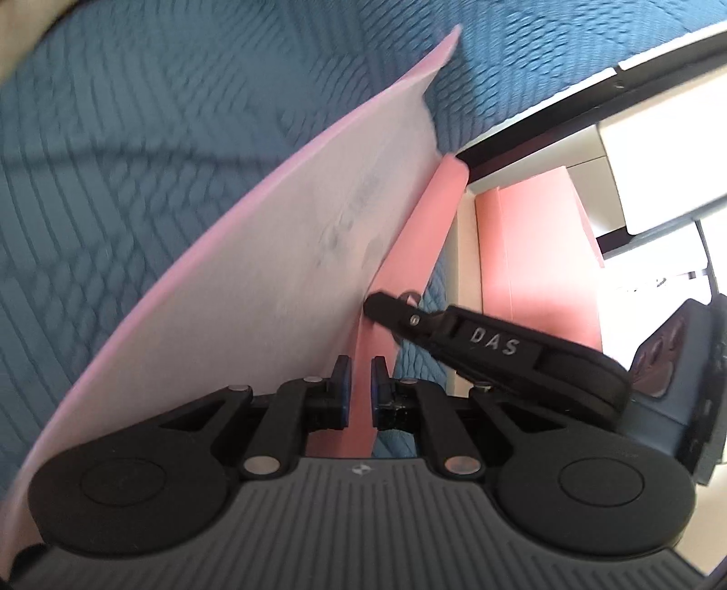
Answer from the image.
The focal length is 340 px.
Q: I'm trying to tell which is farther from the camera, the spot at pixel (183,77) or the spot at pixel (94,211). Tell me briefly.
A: The spot at pixel (183,77), by depth.
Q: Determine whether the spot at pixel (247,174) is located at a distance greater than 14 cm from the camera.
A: yes
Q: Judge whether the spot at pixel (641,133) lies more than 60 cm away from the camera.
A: no
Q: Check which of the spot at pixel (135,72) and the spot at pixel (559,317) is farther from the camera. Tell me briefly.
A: I'd go with the spot at pixel (559,317).
